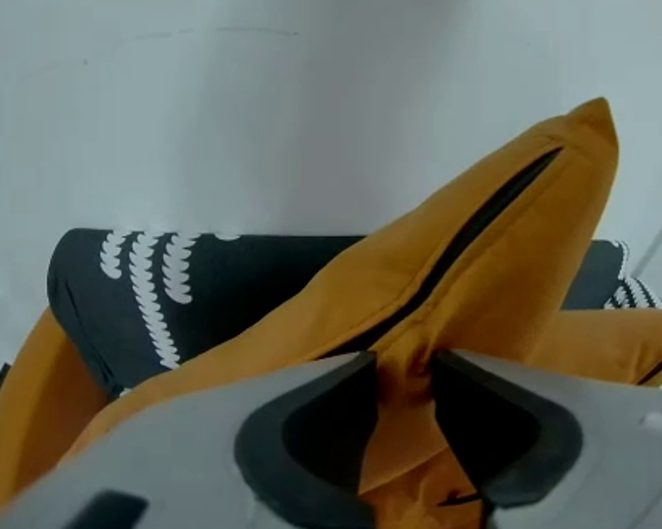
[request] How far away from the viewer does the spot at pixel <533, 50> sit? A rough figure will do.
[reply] 20 centimeters
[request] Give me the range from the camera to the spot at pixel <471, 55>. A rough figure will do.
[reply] 23 centimeters
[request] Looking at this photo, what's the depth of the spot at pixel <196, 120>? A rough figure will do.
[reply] 31 centimeters
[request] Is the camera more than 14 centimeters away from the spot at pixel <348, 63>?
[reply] yep
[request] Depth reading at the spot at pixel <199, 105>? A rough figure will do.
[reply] 29 centimeters
